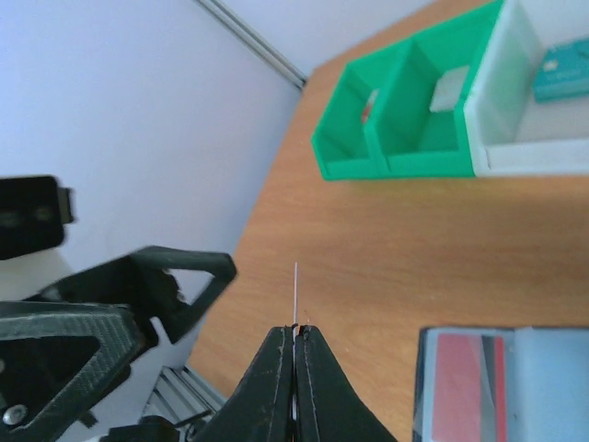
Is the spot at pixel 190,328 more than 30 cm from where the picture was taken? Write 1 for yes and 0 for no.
0
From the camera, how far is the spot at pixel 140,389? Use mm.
701 mm
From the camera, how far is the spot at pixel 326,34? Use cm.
76.2 cm
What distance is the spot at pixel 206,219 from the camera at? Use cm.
77.4 cm
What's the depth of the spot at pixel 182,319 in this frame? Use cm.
22.3 cm
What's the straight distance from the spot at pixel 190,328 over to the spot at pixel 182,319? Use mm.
7 mm
